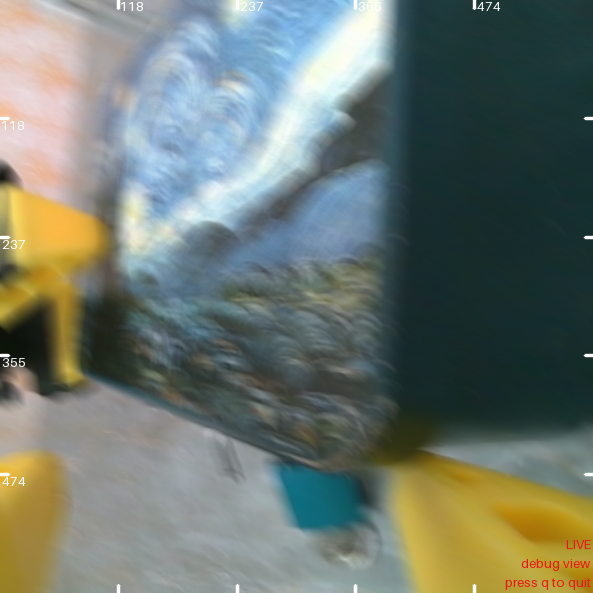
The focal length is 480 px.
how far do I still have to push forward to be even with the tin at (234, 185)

1.6 inches

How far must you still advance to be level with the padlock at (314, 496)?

1.6 inches

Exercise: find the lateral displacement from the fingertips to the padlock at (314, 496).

1.1 inches right

